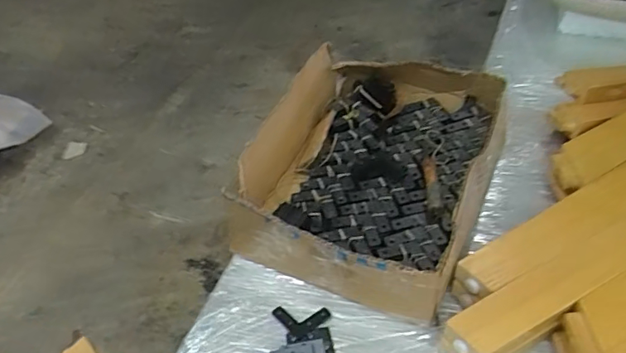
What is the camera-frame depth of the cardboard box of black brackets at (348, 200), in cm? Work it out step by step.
Edge pixels: (421, 62), (330, 291)
Physical span across the line of sight ≈ 31.7 cm
Span in the image = √((421 - 330)² + (291 - 62)²) = 246 px
Focal length ≈ 520 px
Depth = focal length · physical span / span in the image = 520 · 31.7 / 246 = 67.0 cm
